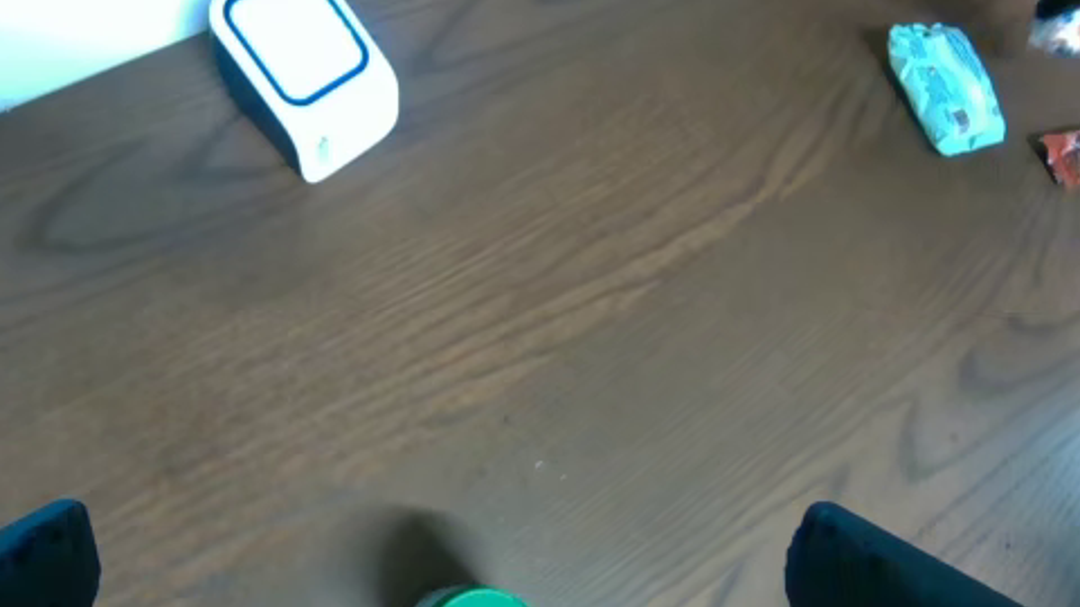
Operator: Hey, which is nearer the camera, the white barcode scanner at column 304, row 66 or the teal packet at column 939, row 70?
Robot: white barcode scanner
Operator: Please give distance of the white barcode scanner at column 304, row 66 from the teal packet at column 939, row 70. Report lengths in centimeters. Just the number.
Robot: 54.5
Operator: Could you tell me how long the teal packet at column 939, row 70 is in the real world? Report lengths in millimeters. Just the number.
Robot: 122
